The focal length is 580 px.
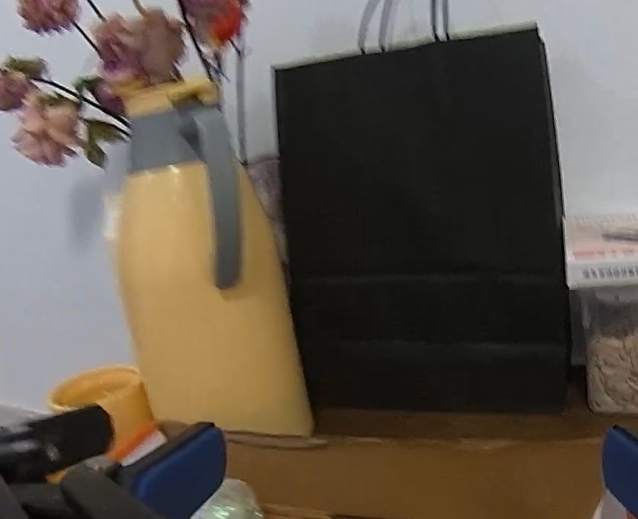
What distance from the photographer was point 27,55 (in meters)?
0.823

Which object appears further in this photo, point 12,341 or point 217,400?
point 12,341

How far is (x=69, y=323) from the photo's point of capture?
90.9cm

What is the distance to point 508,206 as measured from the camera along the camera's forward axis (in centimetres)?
44.6

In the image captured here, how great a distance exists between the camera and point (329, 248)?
21.16 inches

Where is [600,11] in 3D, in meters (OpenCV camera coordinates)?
(0.260, -0.245, 0.473)

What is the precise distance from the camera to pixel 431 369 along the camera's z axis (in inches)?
20.02

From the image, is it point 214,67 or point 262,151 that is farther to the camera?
point 262,151

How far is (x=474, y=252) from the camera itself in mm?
471

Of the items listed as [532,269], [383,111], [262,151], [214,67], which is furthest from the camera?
[262,151]

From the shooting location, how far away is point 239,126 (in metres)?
0.664

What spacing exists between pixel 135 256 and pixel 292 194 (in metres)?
0.167

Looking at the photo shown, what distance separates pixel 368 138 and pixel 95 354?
2.056ft

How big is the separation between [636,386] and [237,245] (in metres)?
0.335

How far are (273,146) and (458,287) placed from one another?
28.6cm

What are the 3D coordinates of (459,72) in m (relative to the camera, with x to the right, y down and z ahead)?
(0.109, -0.153, 0.442)

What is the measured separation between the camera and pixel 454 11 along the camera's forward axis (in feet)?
1.760

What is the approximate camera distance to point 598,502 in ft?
0.970

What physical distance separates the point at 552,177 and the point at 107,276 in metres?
0.660

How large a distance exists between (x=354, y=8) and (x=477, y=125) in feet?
0.748

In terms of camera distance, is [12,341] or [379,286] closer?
[379,286]

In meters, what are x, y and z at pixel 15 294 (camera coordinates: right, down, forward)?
(-0.568, 0.055, 0.969)

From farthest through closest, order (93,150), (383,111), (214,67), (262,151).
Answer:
(262,151)
(93,150)
(383,111)
(214,67)
